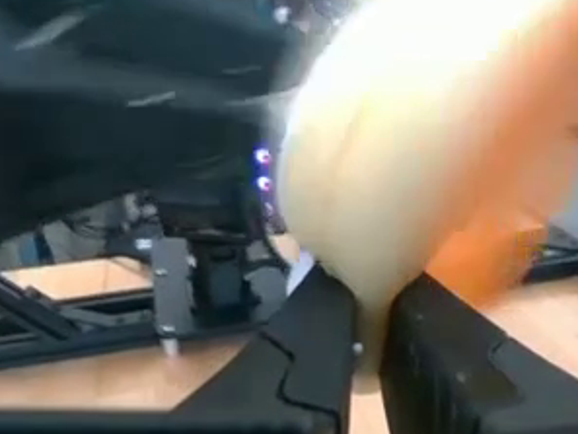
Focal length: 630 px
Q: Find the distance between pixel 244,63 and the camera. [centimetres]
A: 16.9 cm
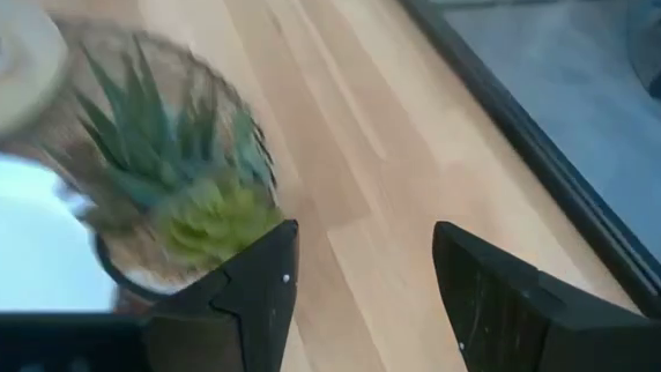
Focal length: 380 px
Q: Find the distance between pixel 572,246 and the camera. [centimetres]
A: 36.0 cm
